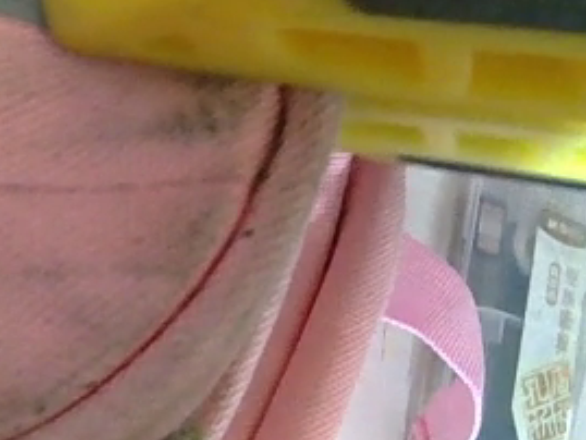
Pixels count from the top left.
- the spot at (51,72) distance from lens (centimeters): 7.3
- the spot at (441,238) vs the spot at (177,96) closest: spot at (177,96)
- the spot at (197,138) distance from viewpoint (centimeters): 7.3
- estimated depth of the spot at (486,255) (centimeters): 27.3
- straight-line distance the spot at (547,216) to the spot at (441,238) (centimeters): 4.1
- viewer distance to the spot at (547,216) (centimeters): 28.7
